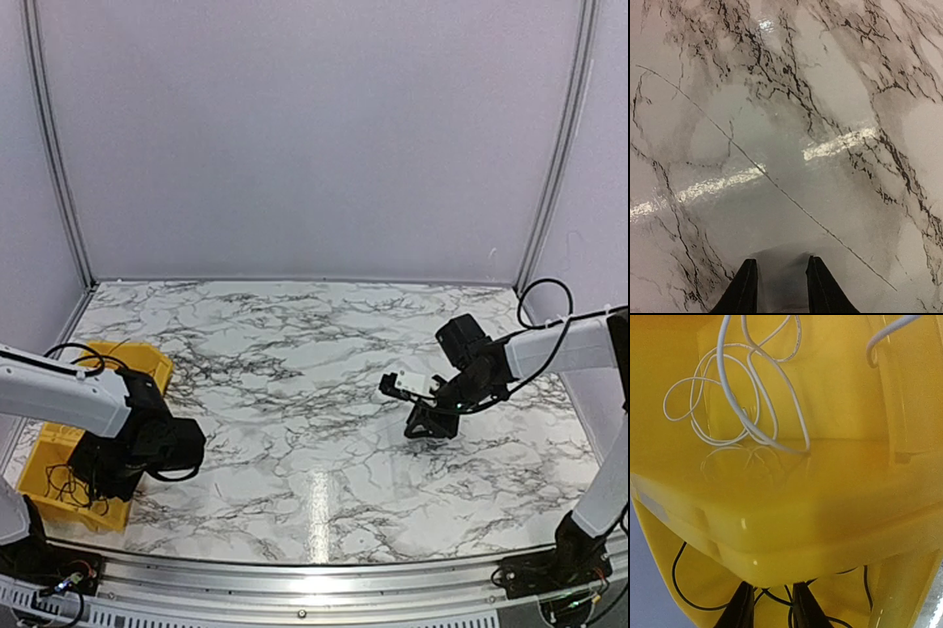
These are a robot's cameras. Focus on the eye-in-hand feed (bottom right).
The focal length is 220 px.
(1) how far is the yellow bin near <924, 530> off the gripper centerline, left or right (centimeters)?
Solution: Right 3.8 cm
(2) Relative to the claw's center line in the wrist camera, how far up or down is the yellow bin near <924, 530> (centimeters)?
Solution: Up 5.5 cm
